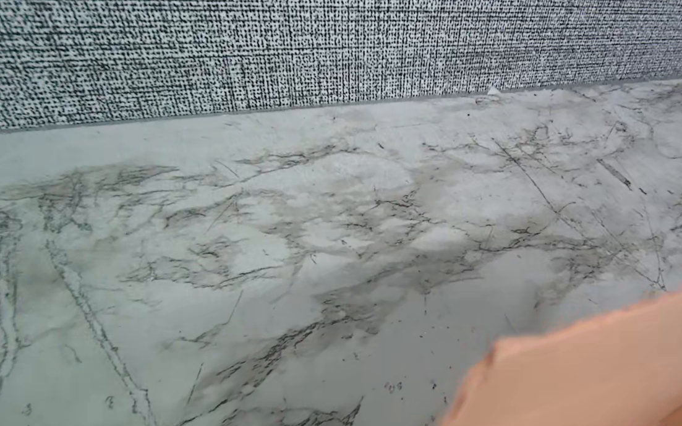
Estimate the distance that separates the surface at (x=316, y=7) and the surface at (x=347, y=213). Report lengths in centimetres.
About 20.1 centimetres.
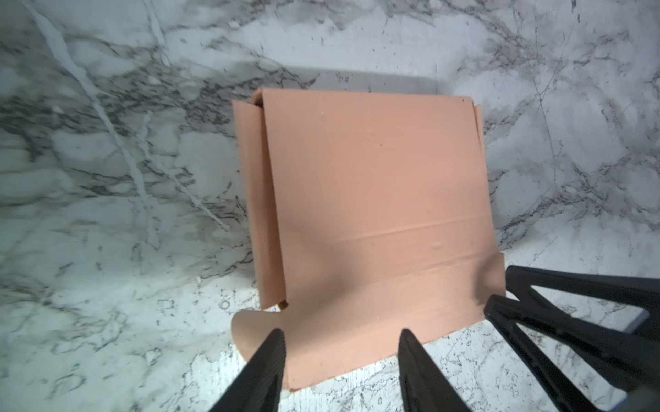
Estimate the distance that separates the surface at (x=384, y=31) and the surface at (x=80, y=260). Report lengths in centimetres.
About 24.9 centimetres.
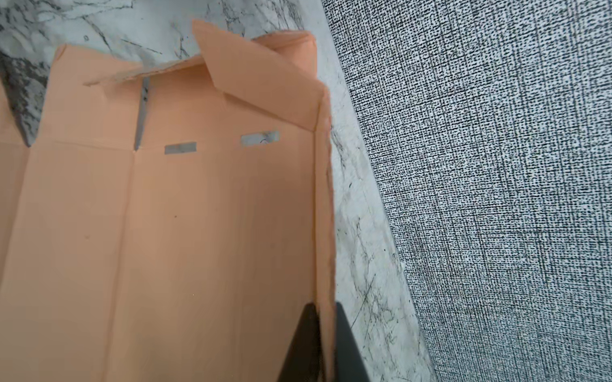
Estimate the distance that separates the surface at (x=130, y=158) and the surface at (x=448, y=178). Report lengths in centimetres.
About 37.0 centimetres.
